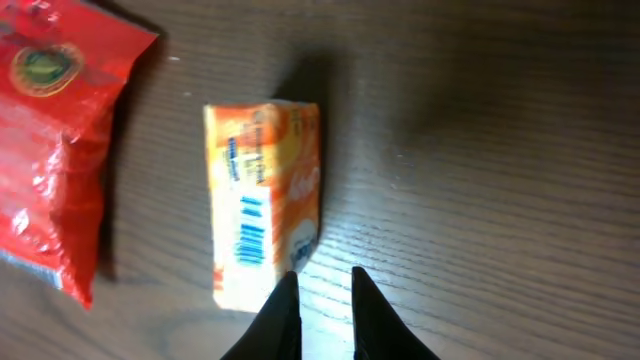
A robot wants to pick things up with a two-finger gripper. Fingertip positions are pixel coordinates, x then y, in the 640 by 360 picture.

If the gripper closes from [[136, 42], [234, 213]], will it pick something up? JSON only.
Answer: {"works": false, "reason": "finger_hits_object"}

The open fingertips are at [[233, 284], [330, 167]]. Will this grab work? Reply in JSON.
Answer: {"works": false, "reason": "slips"}

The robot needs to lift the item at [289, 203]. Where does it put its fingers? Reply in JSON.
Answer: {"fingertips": [[215, 100], [312, 273]]}

